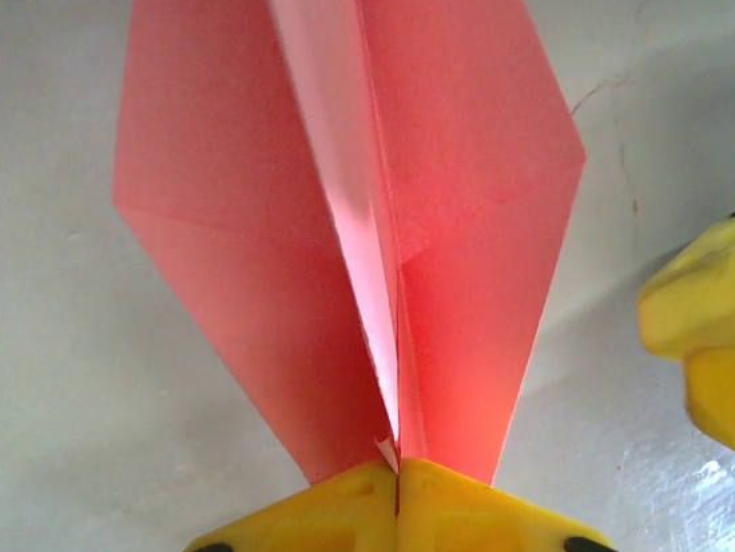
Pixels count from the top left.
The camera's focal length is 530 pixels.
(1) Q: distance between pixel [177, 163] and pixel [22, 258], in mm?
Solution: 35
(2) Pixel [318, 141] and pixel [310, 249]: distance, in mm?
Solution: 25
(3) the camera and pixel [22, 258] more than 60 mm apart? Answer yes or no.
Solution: Yes.
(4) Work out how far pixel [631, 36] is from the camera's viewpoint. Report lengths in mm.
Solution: 139
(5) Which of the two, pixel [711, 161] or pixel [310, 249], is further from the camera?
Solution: pixel [711, 161]
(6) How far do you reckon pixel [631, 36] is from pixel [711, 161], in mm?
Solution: 47
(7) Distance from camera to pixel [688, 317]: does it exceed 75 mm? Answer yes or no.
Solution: Yes.
